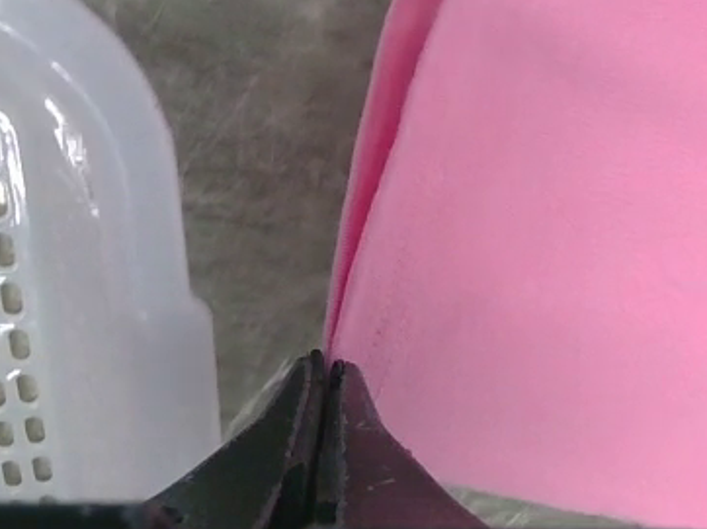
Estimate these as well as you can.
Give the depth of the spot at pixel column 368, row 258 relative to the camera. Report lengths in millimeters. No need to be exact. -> 240
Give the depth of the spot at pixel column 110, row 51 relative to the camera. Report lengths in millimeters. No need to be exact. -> 219
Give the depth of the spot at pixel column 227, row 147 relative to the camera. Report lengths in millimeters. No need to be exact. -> 237
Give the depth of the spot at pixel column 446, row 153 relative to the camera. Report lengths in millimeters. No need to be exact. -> 240
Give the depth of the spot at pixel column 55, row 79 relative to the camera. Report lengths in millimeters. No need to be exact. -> 217
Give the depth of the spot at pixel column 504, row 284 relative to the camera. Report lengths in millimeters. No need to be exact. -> 263
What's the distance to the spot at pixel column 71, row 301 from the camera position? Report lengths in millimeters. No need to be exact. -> 241
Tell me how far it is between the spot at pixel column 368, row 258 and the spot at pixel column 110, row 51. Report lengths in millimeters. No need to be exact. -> 96
